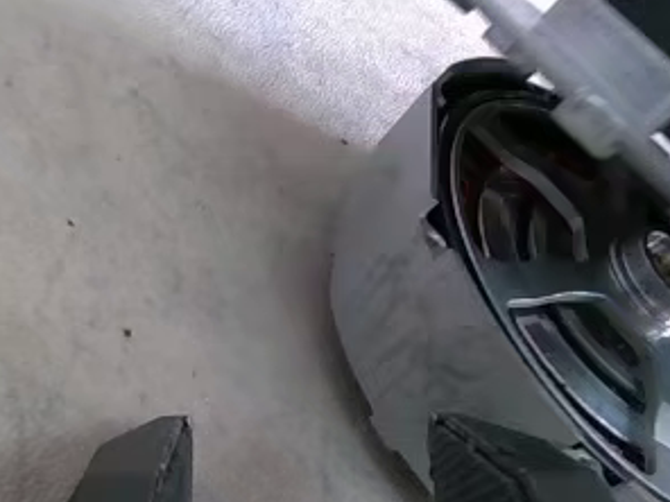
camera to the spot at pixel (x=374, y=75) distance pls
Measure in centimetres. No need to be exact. Around 18 centimetres.
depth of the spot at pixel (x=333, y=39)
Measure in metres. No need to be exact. Around 0.18 metres.
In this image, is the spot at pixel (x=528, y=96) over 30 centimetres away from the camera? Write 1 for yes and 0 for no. 0
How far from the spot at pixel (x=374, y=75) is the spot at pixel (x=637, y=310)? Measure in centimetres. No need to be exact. Around 8 centimetres.
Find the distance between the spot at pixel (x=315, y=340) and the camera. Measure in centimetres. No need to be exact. Around 12 centimetres.
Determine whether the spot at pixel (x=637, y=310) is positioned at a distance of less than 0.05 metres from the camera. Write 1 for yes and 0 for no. 0
